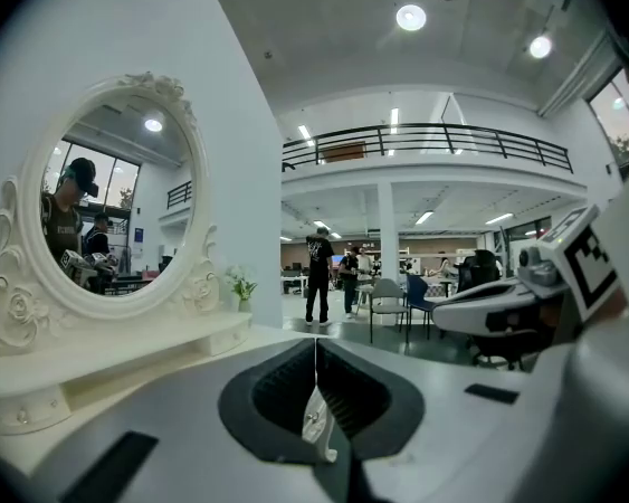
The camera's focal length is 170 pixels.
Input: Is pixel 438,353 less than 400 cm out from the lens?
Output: Yes
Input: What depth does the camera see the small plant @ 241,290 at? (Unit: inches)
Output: 24.4 in
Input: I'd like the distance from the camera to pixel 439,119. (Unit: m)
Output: 3.365 m
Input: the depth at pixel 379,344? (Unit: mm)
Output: 1934 mm
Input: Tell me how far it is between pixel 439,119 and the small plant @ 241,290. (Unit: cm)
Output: 608.7 cm
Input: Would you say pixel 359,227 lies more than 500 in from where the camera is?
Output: No
